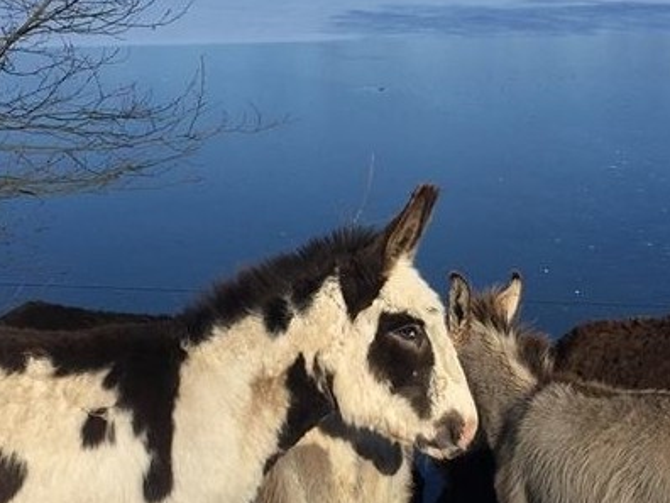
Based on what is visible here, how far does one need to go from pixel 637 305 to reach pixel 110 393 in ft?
20.1

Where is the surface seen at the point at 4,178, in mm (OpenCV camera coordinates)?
(-2078, -456, 7248)

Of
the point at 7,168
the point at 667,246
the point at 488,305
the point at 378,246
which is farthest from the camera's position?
the point at 667,246

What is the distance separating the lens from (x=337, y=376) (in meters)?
4.15

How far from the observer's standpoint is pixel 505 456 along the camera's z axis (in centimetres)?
530

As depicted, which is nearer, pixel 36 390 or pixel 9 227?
pixel 36 390

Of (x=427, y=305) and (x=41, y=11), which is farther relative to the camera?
(x=41, y=11)

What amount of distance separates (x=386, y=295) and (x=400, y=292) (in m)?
0.05

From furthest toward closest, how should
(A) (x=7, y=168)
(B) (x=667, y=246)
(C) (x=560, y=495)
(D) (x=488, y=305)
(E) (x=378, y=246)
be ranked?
(B) (x=667, y=246)
(A) (x=7, y=168)
(D) (x=488, y=305)
(C) (x=560, y=495)
(E) (x=378, y=246)

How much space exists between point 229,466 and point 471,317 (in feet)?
6.73

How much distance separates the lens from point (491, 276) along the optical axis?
32.2ft

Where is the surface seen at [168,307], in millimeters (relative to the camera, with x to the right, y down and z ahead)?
(-1438, 486, 9845)

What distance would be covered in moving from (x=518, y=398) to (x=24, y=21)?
4.10 m

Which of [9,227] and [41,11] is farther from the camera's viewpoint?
[9,227]

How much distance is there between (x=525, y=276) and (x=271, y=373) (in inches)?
236

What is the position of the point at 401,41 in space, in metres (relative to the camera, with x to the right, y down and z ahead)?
(1.16, -3.61, 19.33)

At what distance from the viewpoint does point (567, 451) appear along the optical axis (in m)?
4.93

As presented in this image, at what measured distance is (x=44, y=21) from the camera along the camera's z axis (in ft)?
22.5

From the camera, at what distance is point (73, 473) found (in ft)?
13.4

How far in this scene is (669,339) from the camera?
19.2 feet

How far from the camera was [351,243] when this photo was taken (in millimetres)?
4246

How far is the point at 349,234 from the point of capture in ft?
14.0

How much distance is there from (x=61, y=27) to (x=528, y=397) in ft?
12.5
